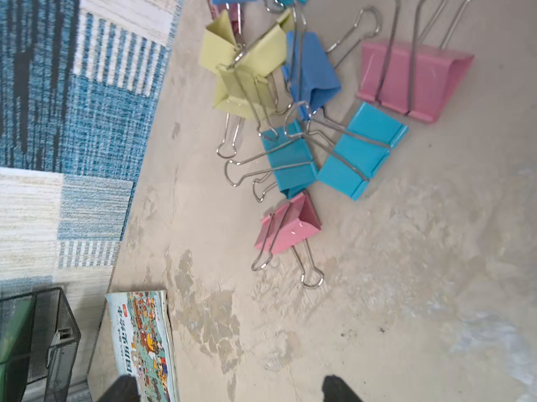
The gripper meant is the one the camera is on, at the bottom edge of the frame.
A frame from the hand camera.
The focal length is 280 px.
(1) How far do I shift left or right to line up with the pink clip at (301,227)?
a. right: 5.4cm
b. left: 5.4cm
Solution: a.
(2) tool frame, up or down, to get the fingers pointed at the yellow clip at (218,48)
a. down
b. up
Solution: b.
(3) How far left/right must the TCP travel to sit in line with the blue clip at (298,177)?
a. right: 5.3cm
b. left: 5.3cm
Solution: a.
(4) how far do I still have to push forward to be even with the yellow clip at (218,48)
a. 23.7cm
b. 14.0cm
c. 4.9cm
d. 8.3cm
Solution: a.
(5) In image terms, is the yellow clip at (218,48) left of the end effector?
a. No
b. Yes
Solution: b.
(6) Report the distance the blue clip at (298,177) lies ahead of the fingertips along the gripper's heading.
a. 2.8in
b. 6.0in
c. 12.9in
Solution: b.
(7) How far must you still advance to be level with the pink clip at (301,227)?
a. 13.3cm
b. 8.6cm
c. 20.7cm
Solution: a.
